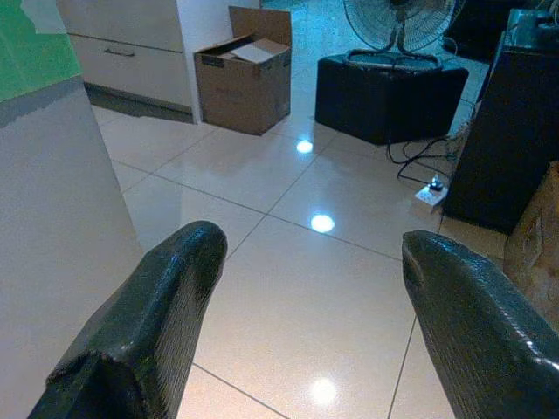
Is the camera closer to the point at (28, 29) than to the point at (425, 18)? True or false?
True

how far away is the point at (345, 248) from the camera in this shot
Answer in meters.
1.056 meters

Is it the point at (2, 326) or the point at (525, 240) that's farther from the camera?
The point at (525, 240)

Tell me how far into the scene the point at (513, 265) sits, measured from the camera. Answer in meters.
0.910 meters

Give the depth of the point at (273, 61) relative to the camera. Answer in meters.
1.451 meters

